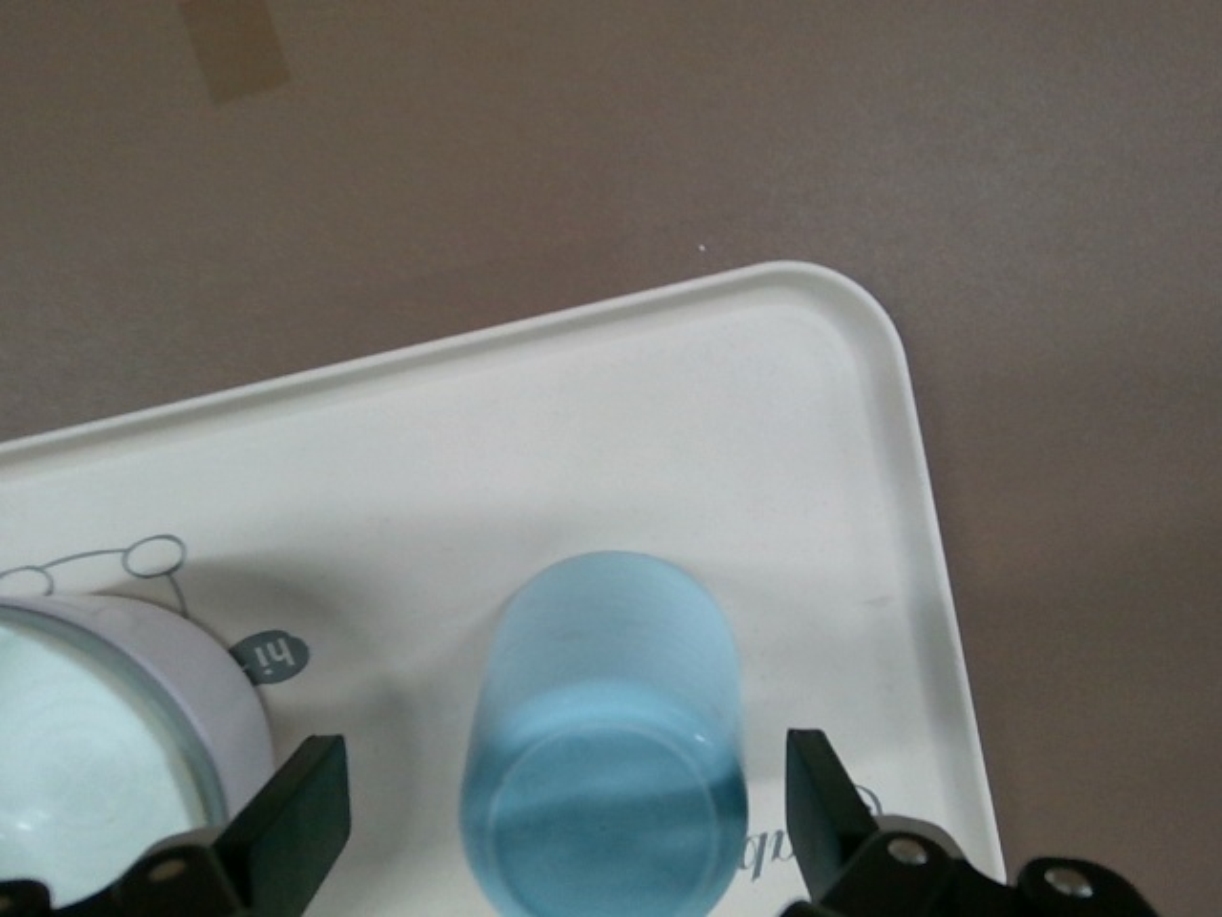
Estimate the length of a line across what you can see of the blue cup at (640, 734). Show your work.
Real span: about 5.4 cm
Edge pixels: (470, 734), (741, 734)
Span in pixels = 741 - 470 = 271 px
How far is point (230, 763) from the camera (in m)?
0.184
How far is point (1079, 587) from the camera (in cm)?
22.0
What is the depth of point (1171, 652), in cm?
22.2
